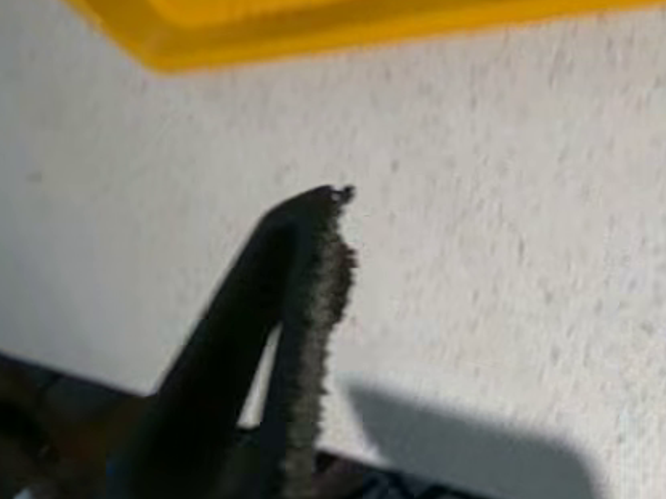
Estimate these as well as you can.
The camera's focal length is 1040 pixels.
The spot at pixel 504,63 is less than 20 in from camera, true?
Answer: yes
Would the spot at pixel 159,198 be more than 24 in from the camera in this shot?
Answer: no
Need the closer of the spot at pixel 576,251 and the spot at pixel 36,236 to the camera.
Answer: the spot at pixel 576,251
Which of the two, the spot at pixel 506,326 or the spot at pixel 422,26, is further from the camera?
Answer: the spot at pixel 506,326
